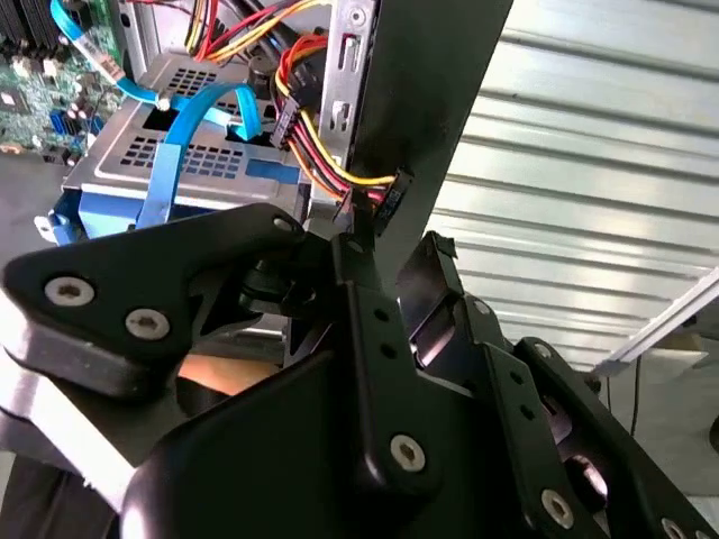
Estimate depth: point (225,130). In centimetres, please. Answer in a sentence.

From where the picture was taken, point (225,130) is about 25.2 centimetres away.

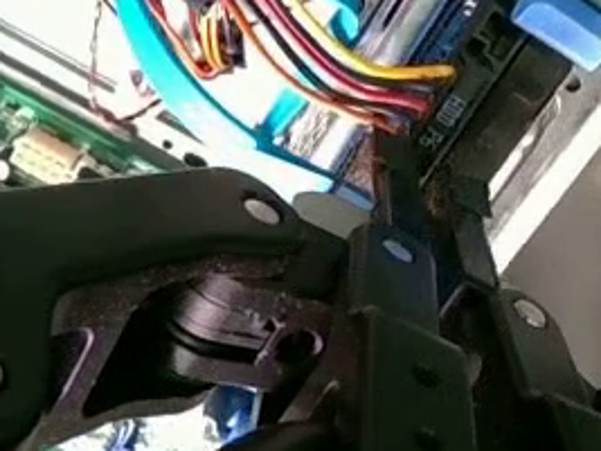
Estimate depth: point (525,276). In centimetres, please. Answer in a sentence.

From where the picture was taken, point (525,276) is about 31.5 centimetres away.

